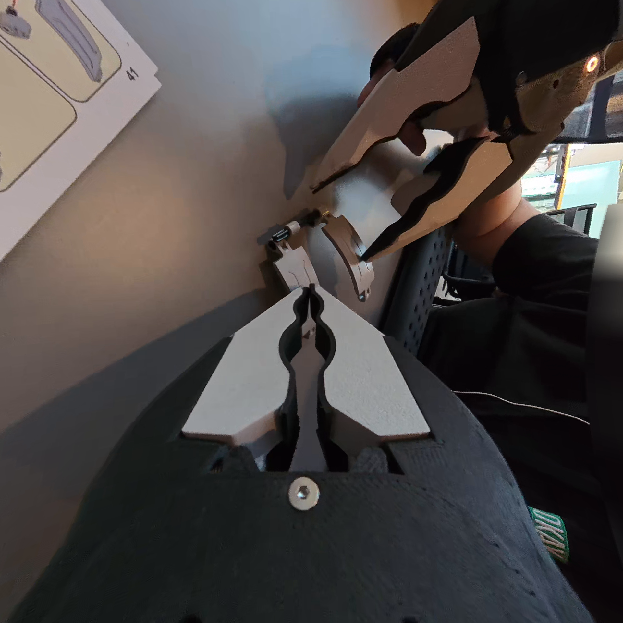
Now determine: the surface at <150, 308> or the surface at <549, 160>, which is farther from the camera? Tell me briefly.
The surface at <549, 160> lies farther out.

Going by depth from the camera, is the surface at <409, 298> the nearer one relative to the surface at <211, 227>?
No

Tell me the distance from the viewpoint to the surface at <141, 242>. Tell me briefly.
0.102 m from the camera.

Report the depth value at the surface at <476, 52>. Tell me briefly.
Roughly 0.127 m.

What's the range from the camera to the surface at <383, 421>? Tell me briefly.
About 0.067 m from the camera.

